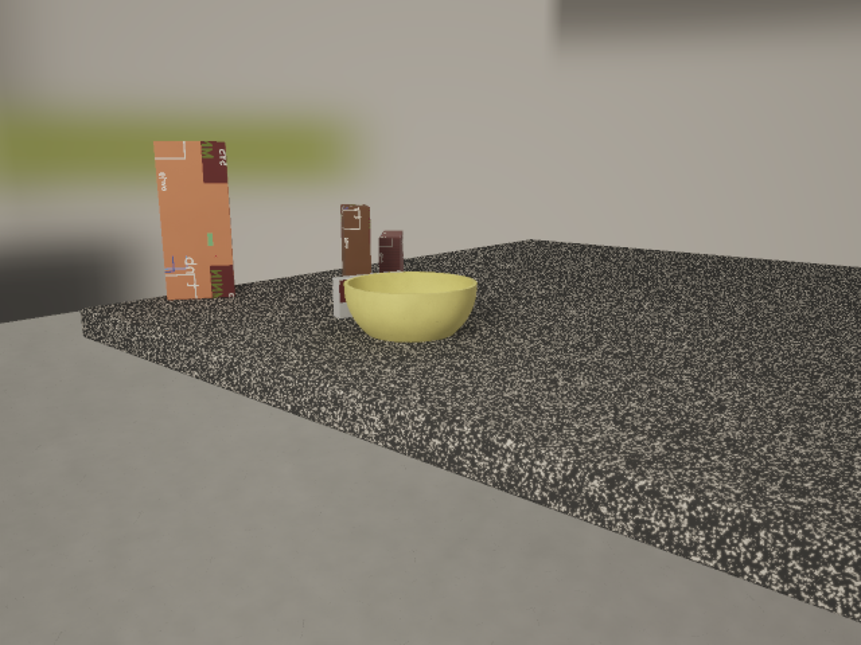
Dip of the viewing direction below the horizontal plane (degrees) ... 13 deg
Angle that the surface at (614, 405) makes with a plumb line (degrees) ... 90 deg
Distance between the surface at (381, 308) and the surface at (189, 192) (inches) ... 11.5 inches
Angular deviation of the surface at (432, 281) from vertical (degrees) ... 5 deg
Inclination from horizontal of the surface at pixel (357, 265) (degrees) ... 90 deg
